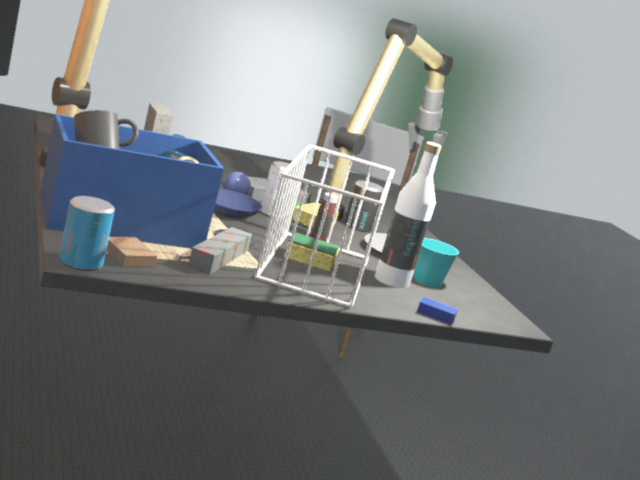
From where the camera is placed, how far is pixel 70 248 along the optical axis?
156.8 cm

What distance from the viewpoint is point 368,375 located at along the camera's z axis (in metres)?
3.551

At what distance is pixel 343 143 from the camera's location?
7.419 ft

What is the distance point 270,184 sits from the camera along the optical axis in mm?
2173

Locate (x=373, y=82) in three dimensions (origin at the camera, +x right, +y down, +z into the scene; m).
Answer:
(0.129, -0.379, 2.269)

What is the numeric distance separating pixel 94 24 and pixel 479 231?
4.541 meters

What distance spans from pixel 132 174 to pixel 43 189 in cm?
22.9

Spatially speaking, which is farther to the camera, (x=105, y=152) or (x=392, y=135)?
(x=392, y=135)

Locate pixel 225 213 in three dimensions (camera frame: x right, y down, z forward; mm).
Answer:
(-207, -58, 2067)

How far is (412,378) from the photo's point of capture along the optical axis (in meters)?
3.635

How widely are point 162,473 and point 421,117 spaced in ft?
3.956

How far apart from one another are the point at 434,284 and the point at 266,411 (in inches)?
48.13

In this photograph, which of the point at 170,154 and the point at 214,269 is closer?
the point at 214,269

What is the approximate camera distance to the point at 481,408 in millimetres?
3541

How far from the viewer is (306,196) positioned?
2357 mm

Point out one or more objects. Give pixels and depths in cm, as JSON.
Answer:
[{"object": "box", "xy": [219, 250], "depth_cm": 174.4}, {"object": "mug", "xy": [101, 128], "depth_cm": 174.1}]

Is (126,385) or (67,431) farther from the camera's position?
(126,385)

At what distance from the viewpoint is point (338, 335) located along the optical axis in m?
3.850
